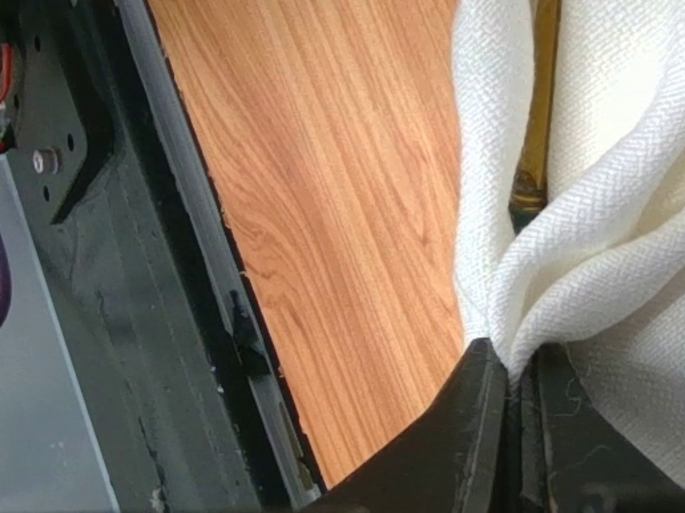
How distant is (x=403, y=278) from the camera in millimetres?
193

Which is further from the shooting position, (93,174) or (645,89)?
(93,174)

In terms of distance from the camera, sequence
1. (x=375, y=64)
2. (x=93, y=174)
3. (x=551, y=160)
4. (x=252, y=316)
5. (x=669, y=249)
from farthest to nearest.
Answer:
(x=93, y=174), (x=252, y=316), (x=375, y=64), (x=551, y=160), (x=669, y=249)

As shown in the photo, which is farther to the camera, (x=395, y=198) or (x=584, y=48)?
(x=395, y=198)

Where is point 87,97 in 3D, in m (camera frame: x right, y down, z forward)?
(-0.084, -0.054, 0.314)

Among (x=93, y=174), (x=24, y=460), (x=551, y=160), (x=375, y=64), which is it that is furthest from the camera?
(x=24, y=460)

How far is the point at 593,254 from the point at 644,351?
0.020 m

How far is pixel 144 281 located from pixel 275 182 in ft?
0.325

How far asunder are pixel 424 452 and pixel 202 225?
0.214 meters

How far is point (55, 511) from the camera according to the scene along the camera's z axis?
0.456 metres

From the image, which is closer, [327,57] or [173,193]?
[327,57]

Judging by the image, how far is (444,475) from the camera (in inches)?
3.38

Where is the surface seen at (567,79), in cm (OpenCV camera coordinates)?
(3.7, -2.9, 13.5)

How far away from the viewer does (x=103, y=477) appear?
1.251ft

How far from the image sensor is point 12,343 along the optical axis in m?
0.465

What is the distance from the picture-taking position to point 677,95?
0.355 feet

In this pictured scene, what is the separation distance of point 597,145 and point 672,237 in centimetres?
2.2

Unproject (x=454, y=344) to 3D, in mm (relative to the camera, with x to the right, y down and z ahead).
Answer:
(24, 19, 182)

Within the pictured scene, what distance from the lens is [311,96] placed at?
0.692 ft

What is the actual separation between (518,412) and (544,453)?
19 mm

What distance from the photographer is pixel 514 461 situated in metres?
0.107

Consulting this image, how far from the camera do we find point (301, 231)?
0.744ft

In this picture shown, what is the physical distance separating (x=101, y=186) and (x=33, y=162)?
0.047 metres
